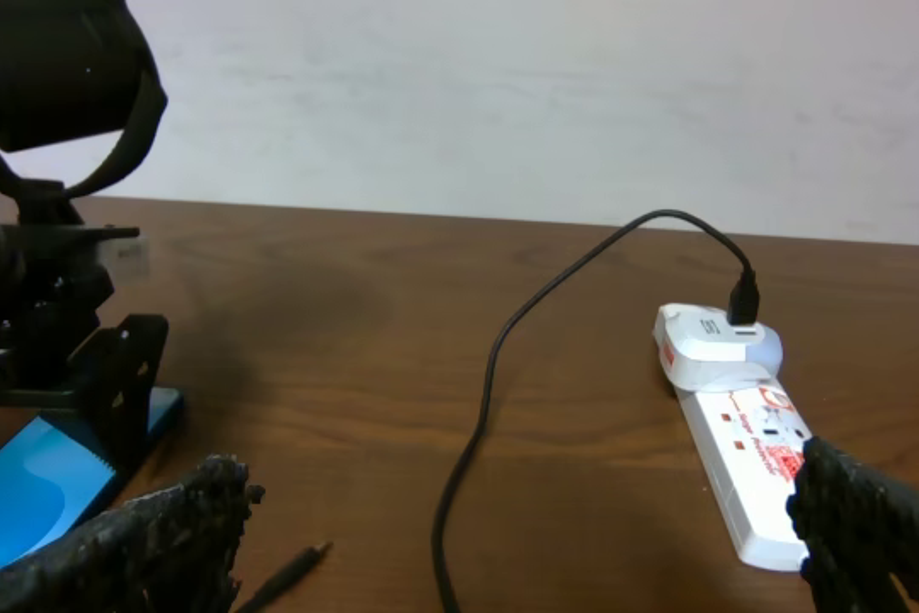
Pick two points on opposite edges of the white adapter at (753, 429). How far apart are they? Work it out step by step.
Physical span: about 6.0 cm
Opposite edges: (698, 448), (797, 415)
Span in pixels = sqrt((797 - 698)^2 + (448 - 415)^2) = 104 px
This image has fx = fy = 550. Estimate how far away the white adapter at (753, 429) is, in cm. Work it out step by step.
Depth = focal length * physical span / span in pixels = 550 * 6.0 / 104 = 31.7 cm
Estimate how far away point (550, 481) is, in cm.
30.2
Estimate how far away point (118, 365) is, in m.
0.235
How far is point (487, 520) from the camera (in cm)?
27.8
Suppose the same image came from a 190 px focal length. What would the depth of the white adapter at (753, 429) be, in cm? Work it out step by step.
Depth = focal length * physical span / span in pixels = 190 * 6.0 / 104 = 11.0 cm
